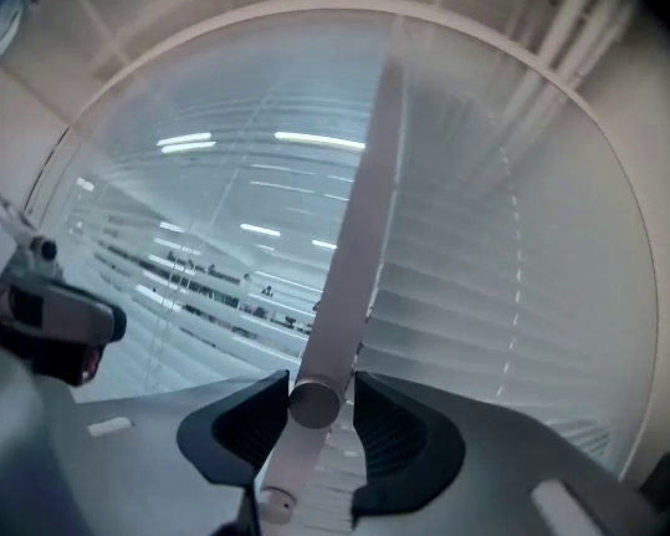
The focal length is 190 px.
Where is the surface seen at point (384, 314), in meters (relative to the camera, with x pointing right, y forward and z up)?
(0.037, 0.136, -0.034)

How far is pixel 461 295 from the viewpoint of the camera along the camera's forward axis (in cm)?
14.0

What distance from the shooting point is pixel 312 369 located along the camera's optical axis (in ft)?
0.34

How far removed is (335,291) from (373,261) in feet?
0.10

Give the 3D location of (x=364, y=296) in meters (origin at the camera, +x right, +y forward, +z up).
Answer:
(0.018, 0.111, -0.017)

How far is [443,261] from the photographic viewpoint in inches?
5.74

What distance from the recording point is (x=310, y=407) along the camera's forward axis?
9.2 centimetres

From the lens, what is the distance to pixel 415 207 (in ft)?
0.52

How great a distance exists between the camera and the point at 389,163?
0.424 feet

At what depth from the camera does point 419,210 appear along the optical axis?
0.513 ft

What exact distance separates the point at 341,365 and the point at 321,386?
0.057 ft

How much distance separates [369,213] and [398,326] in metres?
0.08

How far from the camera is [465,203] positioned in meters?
0.16

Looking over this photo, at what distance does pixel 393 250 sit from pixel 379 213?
3.7 cm

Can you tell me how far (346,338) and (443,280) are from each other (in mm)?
94

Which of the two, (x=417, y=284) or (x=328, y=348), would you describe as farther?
(x=417, y=284)

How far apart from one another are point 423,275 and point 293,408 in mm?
130

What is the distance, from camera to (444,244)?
0.492 ft

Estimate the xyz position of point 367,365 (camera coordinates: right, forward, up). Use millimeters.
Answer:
(25, 127, -71)
